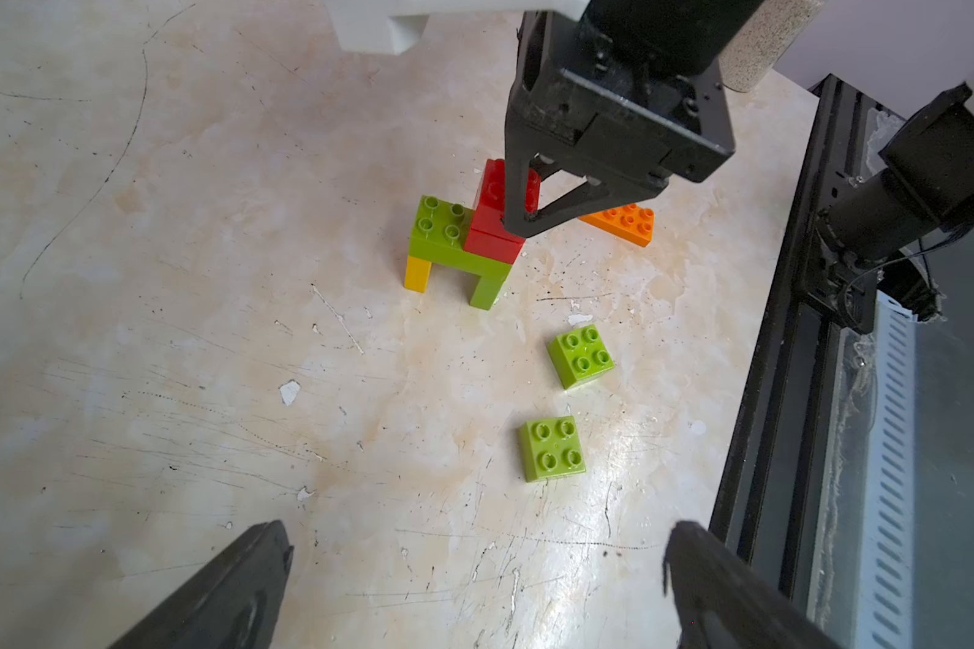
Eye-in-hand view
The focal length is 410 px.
Q: Is the fingertip distance to the giraffe shorter than 20 cm?
A: yes
Q: The green bricks is to the right of the end effector, true?
A: yes
Q: How far in front of the end effector tip, along its axis, is the green bricks, in centimetres? Answer in a sentence.
A: For the fingertips to be even with the green bricks, the arm must advance 12.2 cm.
